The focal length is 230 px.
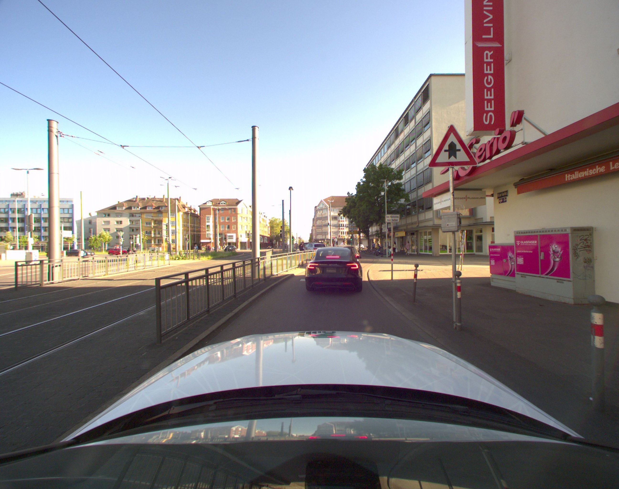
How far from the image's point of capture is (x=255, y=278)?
7.89 meters

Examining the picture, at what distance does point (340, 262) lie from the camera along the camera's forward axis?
22.5ft

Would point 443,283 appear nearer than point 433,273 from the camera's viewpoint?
Yes

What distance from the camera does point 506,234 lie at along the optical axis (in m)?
7.47

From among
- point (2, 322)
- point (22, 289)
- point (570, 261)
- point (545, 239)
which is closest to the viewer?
point (2, 322)

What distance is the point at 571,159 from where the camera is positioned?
5.38 metres

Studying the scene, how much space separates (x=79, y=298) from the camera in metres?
6.55

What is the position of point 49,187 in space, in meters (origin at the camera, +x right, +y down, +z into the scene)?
(-10.55, -2.20, 9.24)

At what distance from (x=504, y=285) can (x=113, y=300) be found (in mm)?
11341

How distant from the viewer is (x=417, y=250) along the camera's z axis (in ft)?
94.8

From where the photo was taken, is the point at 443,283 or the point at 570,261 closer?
the point at 570,261

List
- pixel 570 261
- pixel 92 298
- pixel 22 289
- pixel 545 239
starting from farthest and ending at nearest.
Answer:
pixel 22 289
pixel 92 298
pixel 545 239
pixel 570 261

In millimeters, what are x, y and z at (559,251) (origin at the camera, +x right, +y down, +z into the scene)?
(5749, 192, 5425)

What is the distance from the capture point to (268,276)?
9.29m

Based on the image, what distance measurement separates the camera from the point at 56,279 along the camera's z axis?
29.7 ft

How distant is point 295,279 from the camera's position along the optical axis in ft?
32.4

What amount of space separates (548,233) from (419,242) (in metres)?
24.4

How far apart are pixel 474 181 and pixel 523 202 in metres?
1.43

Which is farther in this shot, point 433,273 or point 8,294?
point 433,273

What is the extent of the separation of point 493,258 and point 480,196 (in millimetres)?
2143

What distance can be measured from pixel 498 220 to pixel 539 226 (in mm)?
1419

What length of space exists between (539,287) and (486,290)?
1.17 meters

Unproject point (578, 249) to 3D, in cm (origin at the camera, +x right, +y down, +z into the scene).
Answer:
(597, 14, 522)
